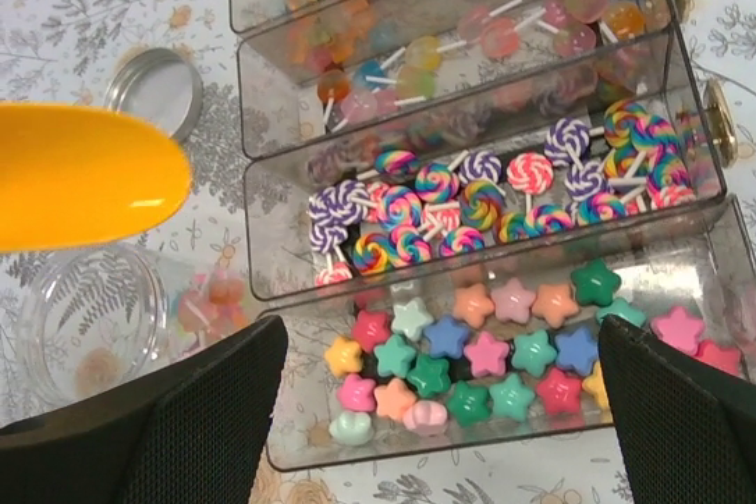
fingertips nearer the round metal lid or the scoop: scoop
